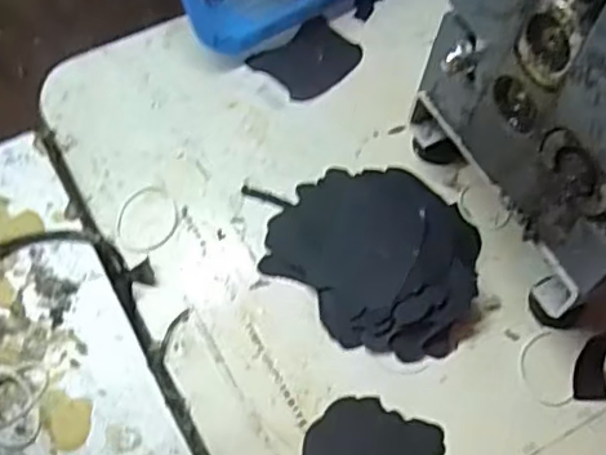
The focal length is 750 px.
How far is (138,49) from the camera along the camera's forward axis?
0.677 meters

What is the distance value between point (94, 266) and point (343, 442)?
0.731 feet

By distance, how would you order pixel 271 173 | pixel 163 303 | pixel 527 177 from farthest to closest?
pixel 271 173
pixel 163 303
pixel 527 177

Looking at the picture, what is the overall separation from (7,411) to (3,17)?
47.6 centimetres

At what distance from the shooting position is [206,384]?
541 millimetres

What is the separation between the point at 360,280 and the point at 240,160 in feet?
0.497

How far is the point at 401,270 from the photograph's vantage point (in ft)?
1.815

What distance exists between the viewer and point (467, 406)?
0.547 m

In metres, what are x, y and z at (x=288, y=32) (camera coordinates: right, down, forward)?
(-0.014, -0.178, 0.685)

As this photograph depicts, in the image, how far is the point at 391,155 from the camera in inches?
25.15

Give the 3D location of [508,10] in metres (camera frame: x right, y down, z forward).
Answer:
(0.121, -0.128, 0.445)

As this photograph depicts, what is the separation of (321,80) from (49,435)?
371mm

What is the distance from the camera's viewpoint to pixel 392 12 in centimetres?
70.6

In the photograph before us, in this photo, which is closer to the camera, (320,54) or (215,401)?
(215,401)

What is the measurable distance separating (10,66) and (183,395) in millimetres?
508

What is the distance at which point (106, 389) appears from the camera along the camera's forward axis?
0.517 m

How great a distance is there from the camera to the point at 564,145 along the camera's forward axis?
456 mm

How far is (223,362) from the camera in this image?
549 mm

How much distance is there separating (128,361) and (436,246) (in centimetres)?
24.1

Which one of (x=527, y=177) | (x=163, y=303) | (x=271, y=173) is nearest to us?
(x=527, y=177)

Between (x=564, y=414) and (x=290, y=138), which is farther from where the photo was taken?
(x=290, y=138)

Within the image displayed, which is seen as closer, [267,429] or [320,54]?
[267,429]

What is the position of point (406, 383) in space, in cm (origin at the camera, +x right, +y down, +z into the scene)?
(7.6, 11.4, 54.8)
